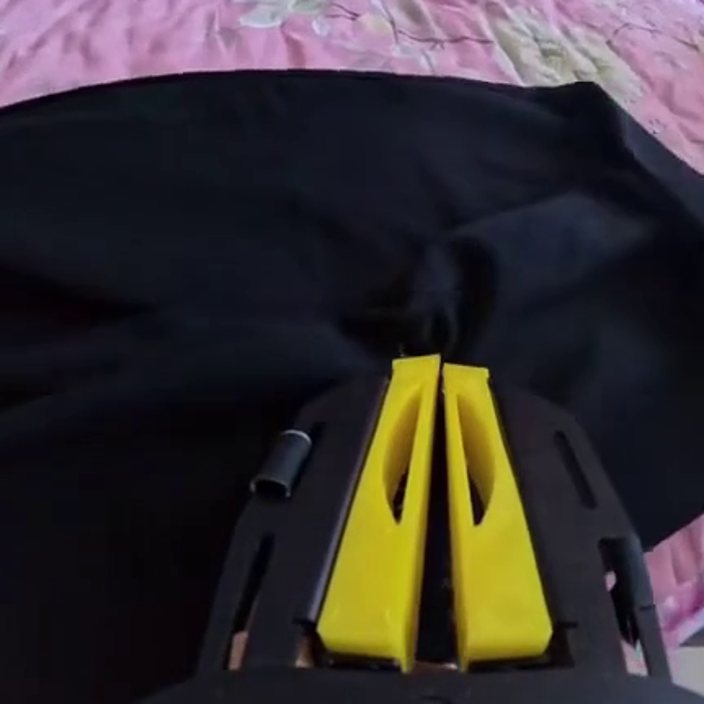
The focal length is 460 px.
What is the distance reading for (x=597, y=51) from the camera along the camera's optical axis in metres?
0.498

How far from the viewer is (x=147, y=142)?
306 millimetres

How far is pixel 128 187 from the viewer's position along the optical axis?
288mm

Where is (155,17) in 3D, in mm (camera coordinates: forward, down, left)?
(403, -350, 228)

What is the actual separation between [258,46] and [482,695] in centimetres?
50.1

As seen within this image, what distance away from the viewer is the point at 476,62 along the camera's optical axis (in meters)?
0.444

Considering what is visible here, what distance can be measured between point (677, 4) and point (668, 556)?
1.177m

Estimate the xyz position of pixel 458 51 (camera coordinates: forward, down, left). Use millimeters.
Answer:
(448, -341, -105)

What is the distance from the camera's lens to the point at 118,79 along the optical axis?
35.3 cm

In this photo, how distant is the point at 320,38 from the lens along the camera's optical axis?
418 millimetres

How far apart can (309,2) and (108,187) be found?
0.345m

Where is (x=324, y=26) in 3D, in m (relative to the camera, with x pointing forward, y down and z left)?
(0.429, -0.345, 0.045)

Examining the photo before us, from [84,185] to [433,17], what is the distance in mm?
443

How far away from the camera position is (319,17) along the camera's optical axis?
17.16 inches

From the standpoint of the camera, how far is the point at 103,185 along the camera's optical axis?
0.938 feet

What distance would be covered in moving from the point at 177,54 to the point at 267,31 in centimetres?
9.6

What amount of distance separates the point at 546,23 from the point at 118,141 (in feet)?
1.850

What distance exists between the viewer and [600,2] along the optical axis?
1.871 ft
